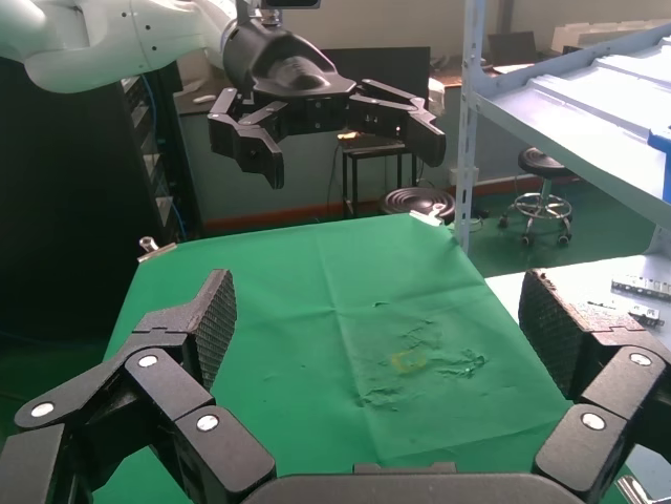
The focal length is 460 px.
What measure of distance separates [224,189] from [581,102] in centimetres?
236.7

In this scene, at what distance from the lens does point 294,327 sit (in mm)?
699

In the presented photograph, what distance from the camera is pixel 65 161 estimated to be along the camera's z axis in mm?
1722

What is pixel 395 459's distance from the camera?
0.50 m

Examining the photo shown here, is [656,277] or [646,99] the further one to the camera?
[656,277]

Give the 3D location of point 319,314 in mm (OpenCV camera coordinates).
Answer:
(-25, 98, 720)

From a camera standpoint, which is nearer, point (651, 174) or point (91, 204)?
point (651, 174)

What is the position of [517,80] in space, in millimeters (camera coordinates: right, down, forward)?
(295, -278, 729)

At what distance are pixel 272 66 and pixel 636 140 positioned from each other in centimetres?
41.0

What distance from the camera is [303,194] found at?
2.85 metres

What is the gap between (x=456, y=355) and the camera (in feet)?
2.04

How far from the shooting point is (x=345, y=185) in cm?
271.9

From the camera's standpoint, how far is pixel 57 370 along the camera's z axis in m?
2.02

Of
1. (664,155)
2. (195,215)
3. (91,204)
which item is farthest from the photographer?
(195,215)

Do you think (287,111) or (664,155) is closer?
(287,111)

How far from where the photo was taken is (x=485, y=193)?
9.790ft

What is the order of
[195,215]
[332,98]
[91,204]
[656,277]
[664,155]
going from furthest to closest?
1. [195,215]
2. [91,204]
3. [656,277]
4. [664,155]
5. [332,98]

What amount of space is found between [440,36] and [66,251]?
2.19 metres

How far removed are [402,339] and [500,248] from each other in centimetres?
193.4

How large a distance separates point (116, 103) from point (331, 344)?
1.42m

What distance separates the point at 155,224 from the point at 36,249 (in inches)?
18.88

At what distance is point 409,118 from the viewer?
0.33 meters

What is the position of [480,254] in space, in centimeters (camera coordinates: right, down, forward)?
(76.6, 1.4, 238.0)
